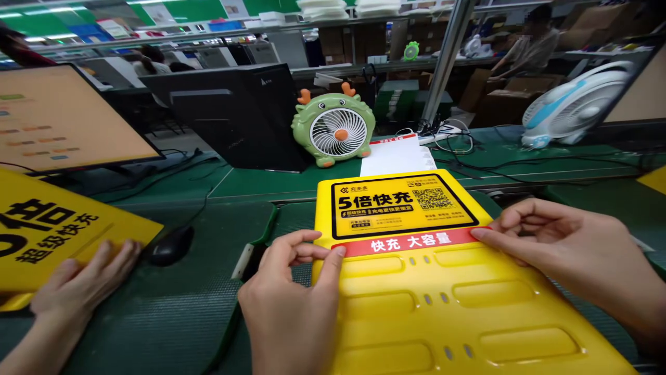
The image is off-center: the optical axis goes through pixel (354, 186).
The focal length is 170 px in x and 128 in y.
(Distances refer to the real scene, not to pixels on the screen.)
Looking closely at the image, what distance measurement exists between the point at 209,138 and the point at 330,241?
593 mm

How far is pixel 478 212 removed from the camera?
0.724 ft

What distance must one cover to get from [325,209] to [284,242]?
0.335 ft

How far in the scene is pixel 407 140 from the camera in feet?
2.091

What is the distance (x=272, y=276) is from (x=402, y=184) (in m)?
0.223

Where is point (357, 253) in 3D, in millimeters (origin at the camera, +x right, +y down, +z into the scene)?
(3, 98, 185)

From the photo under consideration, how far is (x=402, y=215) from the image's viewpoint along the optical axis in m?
0.225

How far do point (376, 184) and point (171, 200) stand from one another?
0.618 metres

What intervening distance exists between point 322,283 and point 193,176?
0.726 meters

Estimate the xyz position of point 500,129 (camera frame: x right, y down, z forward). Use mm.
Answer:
(699, -366, 800)

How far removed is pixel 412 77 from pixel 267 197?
8.205ft

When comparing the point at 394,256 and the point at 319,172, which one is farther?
the point at 319,172

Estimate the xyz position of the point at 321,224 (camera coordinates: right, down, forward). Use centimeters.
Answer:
(-4.4, 6.8, 22.7)

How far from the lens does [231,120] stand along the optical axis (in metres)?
0.452

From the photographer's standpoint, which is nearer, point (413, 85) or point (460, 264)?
point (460, 264)

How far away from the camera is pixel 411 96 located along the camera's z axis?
5.841ft

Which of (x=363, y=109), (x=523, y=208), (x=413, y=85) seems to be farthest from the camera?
(x=413, y=85)

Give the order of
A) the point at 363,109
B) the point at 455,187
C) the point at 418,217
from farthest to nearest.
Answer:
1. the point at 363,109
2. the point at 455,187
3. the point at 418,217

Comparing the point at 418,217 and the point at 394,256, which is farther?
the point at 418,217

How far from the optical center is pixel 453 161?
0.570m

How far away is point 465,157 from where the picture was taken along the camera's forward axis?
58.5 centimetres

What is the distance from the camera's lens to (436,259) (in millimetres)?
176

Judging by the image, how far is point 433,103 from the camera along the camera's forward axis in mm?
649
